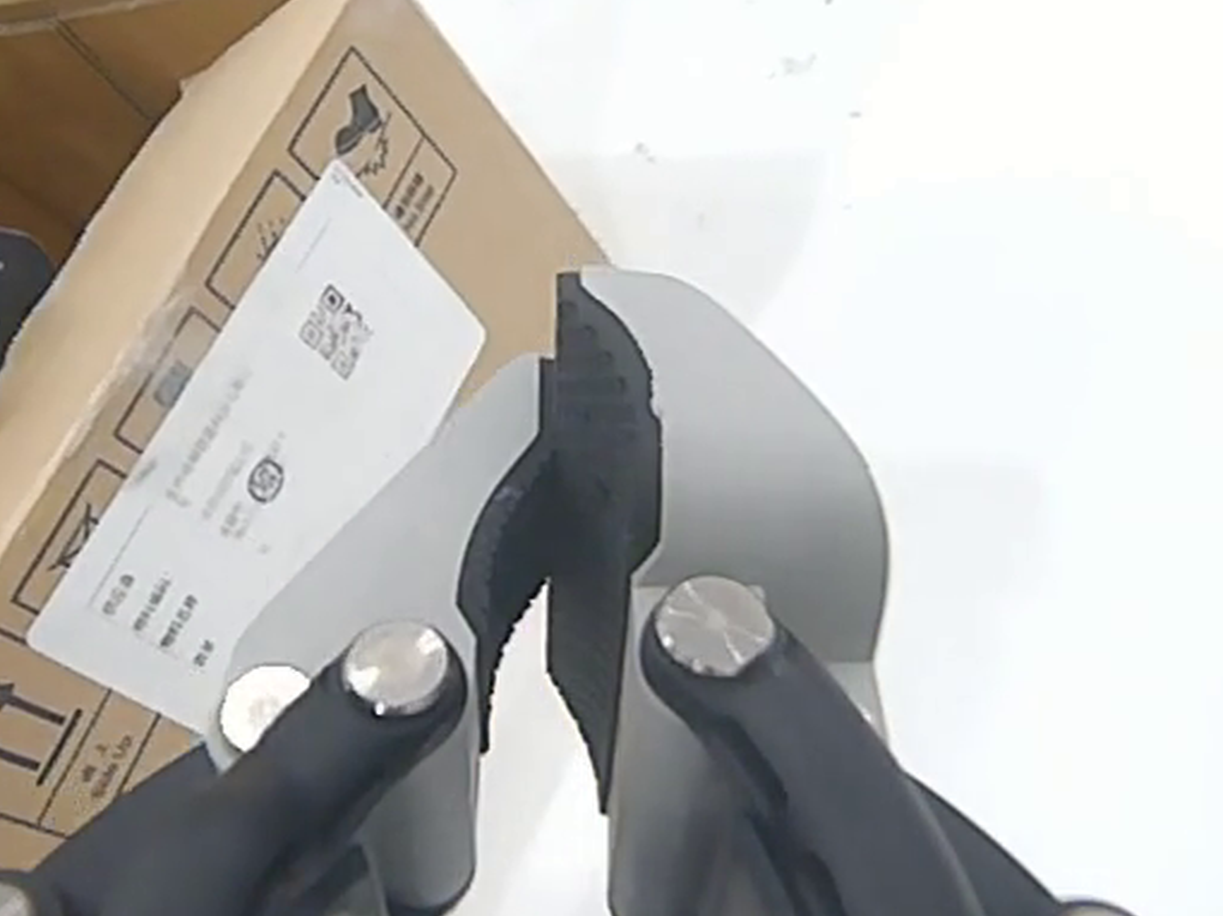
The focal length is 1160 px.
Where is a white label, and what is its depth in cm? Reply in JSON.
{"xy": [351, 341], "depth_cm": 25.9}
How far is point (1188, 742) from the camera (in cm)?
24.8
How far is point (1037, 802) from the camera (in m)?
0.26
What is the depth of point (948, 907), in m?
0.07
